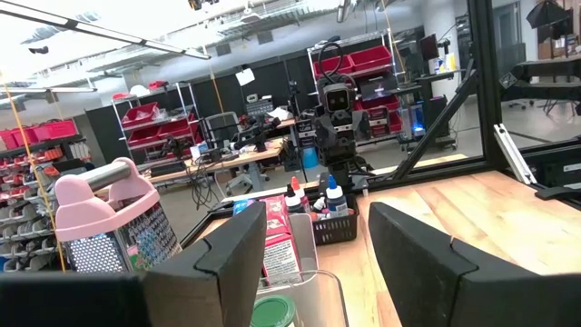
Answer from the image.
**Left or right of the claw is the small bottle @ column 336, row 198?**
right

**Would a 0.2 m advance of the TCP along its approach vector fall short of the small bottle @ column 336, row 198? (yes/no)**
yes

